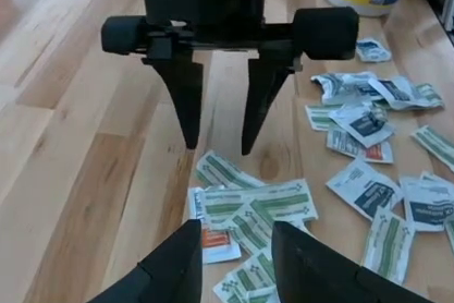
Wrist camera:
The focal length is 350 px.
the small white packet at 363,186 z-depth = 29.7 centimetres.
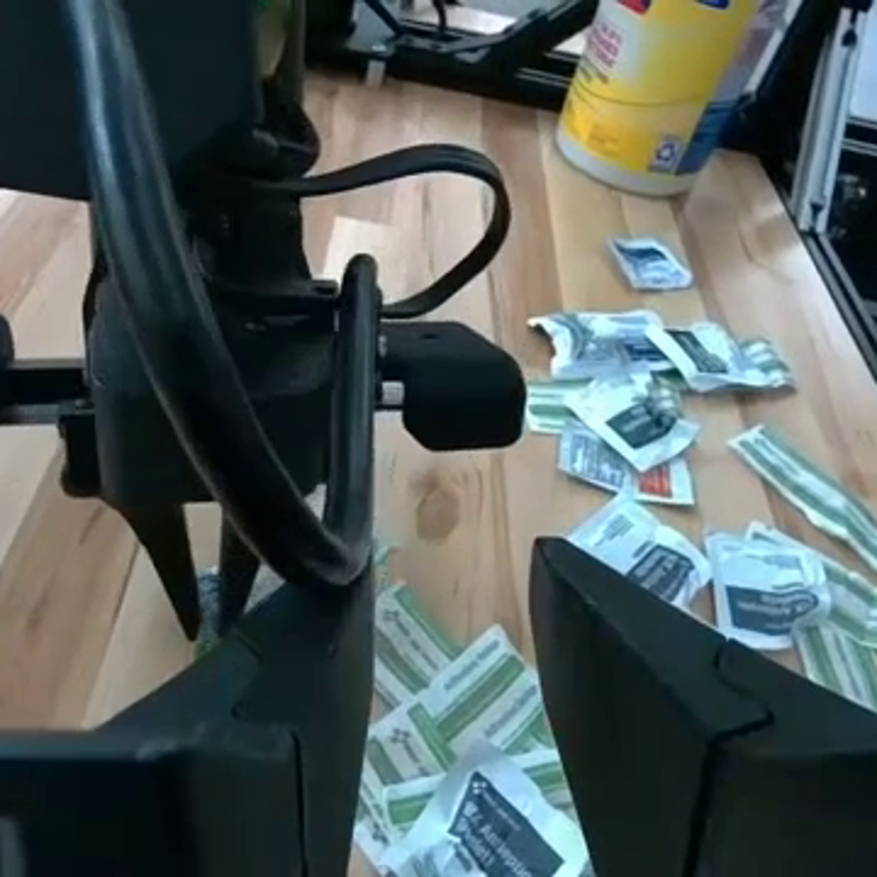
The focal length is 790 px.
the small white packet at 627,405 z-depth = 37.4 centimetres.
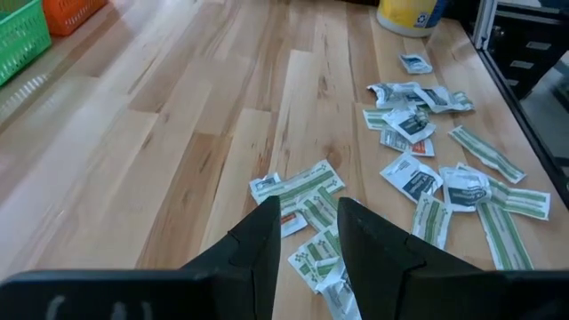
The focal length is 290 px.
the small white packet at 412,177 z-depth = 29.7 centimetres.
